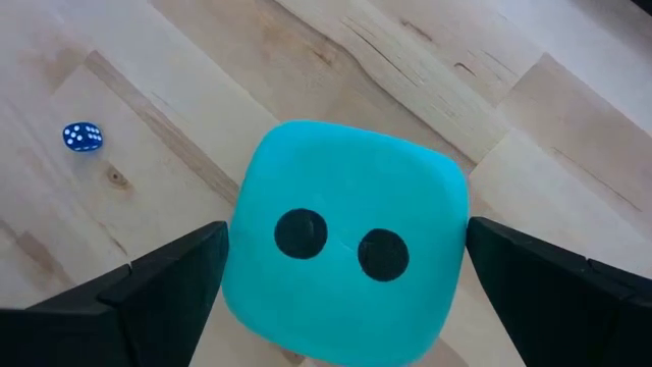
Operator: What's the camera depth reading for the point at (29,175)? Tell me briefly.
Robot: 20.4 centimeters or so.
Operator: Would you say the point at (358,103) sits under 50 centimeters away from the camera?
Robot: Yes.
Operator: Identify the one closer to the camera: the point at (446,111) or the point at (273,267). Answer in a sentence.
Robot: I'd say the point at (273,267).
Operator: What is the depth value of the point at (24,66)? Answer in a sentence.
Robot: I'd say 20.9 centimeters.
